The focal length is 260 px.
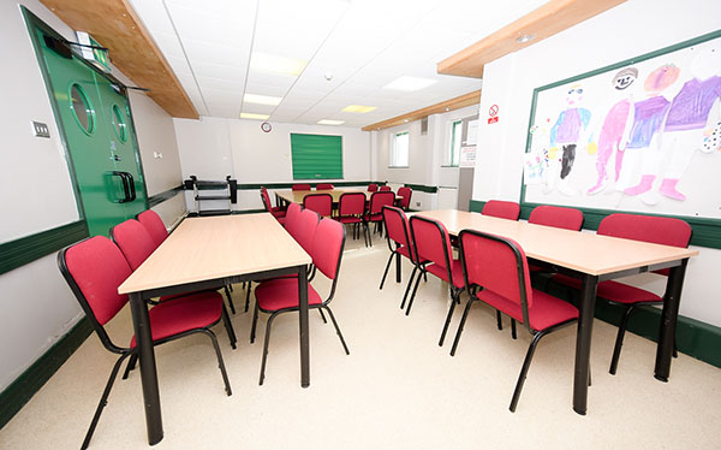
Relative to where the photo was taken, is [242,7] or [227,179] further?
[227,179]

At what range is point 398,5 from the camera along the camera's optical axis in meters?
2.17

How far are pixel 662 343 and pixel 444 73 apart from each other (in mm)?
3449

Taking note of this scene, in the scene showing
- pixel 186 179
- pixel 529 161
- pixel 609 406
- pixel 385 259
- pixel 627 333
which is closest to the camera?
pixel 609 406

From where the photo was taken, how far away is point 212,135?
22.2 feet

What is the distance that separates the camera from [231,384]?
154cm

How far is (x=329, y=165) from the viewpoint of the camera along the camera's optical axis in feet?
26.5

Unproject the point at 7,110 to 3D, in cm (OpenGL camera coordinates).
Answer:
(-212, 69, -155)

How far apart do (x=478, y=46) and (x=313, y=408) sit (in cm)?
356

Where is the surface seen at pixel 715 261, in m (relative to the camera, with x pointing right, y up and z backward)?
(2.34, -0.24, -1.70)

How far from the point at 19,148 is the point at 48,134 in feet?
1.07

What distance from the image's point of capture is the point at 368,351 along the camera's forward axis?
182cm

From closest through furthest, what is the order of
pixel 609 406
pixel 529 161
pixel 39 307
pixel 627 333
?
pixel 609 406
pixel 39 307
pixel 627 333
pixel 529 161

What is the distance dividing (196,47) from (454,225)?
132 inches

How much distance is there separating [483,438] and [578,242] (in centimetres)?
130

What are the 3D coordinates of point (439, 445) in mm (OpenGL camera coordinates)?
(365, -1023, -1197)

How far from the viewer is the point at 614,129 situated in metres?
2.14

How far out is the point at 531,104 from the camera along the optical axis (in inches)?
109

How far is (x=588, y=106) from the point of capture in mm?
2305

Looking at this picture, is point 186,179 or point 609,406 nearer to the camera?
point 609,406

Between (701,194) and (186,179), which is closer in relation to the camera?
(701,194)

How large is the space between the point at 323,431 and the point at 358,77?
404 centimetres

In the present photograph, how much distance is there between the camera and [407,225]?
92.2 inches
